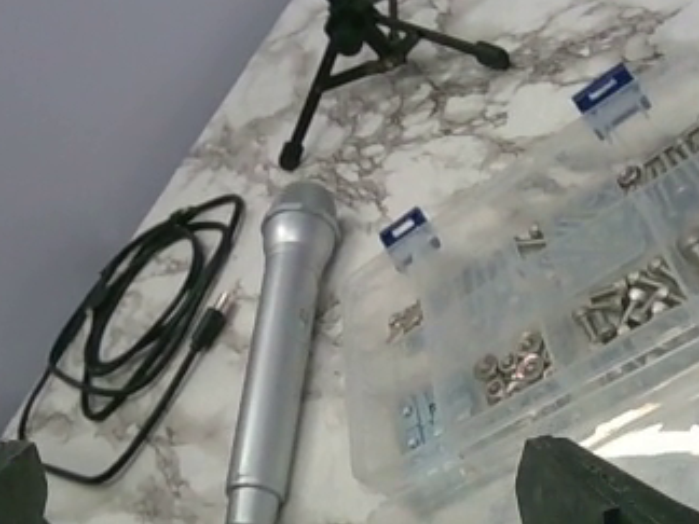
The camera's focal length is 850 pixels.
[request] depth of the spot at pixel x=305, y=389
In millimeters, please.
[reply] ~480mm
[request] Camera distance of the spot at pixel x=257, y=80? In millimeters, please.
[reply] ~839mm
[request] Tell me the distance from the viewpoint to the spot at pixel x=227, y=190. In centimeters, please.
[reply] ~73.0cm
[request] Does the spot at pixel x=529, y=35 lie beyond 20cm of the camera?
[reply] Yes
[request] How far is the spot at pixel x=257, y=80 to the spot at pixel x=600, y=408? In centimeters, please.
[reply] ~58.7cm
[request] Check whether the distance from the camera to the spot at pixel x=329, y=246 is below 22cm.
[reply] No
